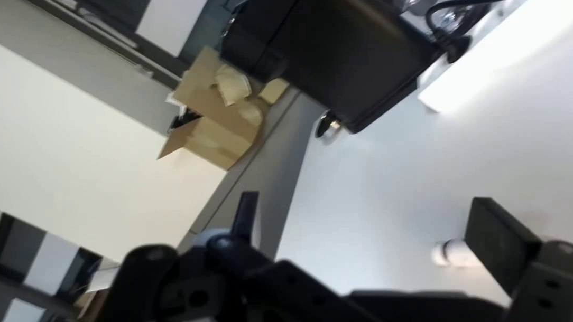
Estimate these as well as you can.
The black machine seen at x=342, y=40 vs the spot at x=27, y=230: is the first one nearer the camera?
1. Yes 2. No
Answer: 1
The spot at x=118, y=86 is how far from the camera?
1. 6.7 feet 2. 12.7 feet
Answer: 1
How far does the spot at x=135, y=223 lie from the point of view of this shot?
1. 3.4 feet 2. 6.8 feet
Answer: 2
